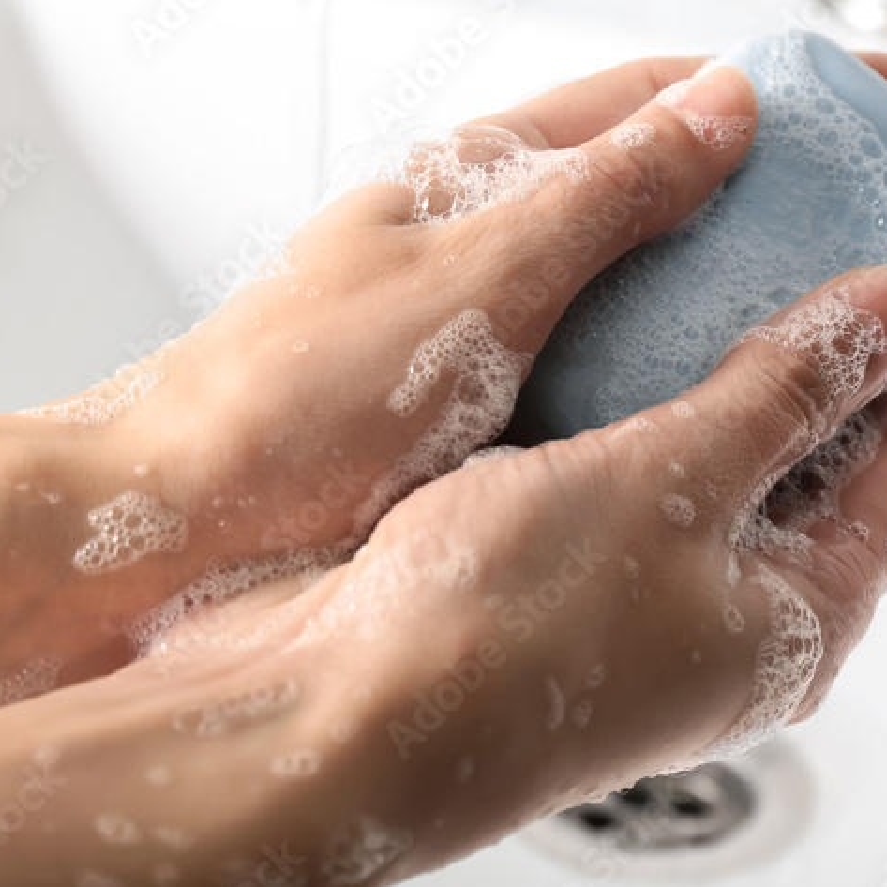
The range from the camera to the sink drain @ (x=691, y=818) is 57.7 cm.
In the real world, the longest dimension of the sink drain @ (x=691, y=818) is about 6.0 cm.
